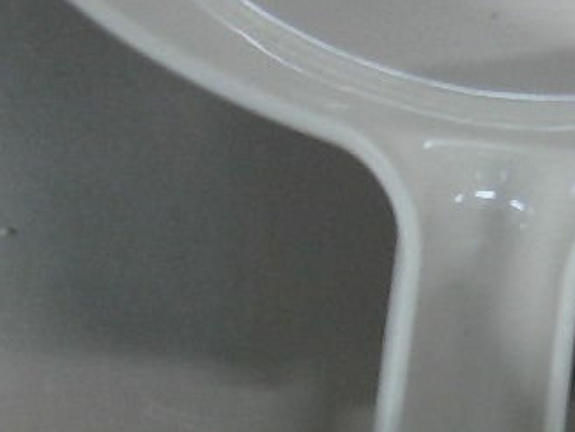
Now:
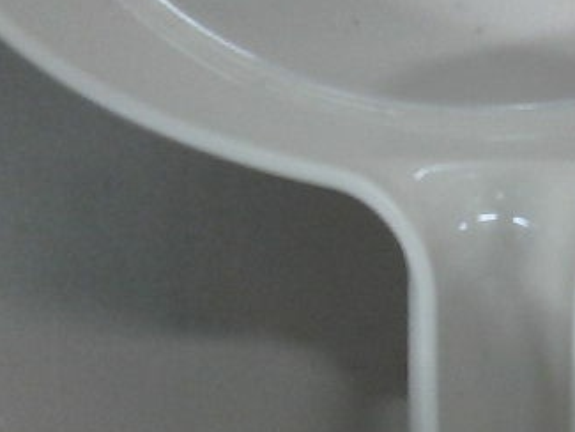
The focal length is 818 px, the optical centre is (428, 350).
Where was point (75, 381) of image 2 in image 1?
[124, 343]
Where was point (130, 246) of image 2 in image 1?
[189, 205]
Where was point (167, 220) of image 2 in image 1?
[228, 179]
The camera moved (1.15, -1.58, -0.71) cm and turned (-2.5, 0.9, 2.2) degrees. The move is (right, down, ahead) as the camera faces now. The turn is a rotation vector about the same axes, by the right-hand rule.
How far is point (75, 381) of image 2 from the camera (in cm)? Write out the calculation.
In image 1: (124, 343)
Lens distortion: small
Corrected for the turn = (124, 343) rotated by (2.5, -0.9, -2.2) degrees = (108, 319)
Shift in y = 319 − 381 = -62 px
Pixels from centre = 319 − 350 = -31 px
Depth = (focal length × move down − pixels from centre × move ahead) / shift = (818 × (-1.58) − (-31) × (-0.71)) / (-62) = (-1292.44 − 22.01) / (-62) = -1314.45 / (-62) = 21.2 cm
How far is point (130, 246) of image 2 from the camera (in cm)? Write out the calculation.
In image 1: (189, 205)
Lens distortion: small
Corrected for the turn = (189, 205) rotated by (2.5, -0.9, -2.2) degrees = (167, 177)
Shift in y = 177 − 246 = -69 px
Pixels from centre = 177 − 350 = -173 px
Depth = (focal length × move down − pixels from centre × move ahead) / shift = (818 × (-1.58) − (-173) × (-0.71)) / (-69) = (-1292.44 − 122.83) / (-69) = -1415.27 / (-69) = 20.5 cm
